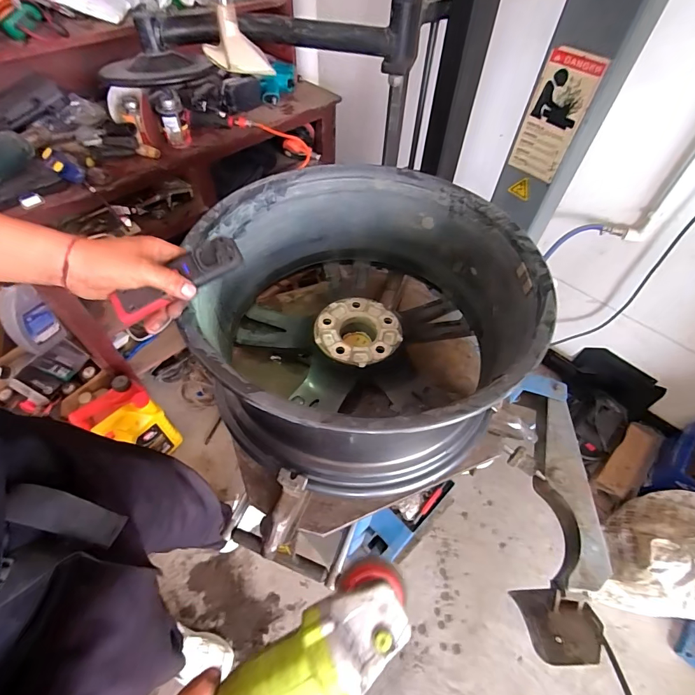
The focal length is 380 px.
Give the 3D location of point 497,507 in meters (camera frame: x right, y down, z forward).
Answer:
(0.509, 0.543, 1.304)

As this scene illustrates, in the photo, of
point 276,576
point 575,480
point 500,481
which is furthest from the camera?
point 500,481

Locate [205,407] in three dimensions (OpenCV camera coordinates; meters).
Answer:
(-0.539, 0.226, 1.461)

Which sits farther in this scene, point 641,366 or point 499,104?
point 641,366

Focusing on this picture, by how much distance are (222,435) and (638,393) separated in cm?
153.3

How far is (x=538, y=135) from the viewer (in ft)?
2.483

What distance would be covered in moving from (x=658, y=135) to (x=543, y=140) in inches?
20.98

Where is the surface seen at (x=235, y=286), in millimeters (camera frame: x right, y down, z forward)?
(-194, -107, 667)

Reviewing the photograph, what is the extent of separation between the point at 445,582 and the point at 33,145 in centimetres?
158.6

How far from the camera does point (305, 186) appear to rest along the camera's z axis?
677mm

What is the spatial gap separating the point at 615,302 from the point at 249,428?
4.295ft

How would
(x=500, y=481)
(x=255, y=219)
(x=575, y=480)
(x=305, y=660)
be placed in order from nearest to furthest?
(x=305, y=660) < (x=255, y=219) < (x=575, y=480) < (x=500, y=481)

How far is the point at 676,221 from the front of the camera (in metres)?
1.064

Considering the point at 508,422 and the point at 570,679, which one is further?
the point at 570,679

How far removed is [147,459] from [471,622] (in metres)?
1.029

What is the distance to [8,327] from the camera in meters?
1.126

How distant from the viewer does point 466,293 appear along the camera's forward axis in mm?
710

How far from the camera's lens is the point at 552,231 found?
1283 mm

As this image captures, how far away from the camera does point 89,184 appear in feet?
2.958

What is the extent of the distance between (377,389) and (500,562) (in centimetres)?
93.9

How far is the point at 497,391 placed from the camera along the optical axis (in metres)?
0.416

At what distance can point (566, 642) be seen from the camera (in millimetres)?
836
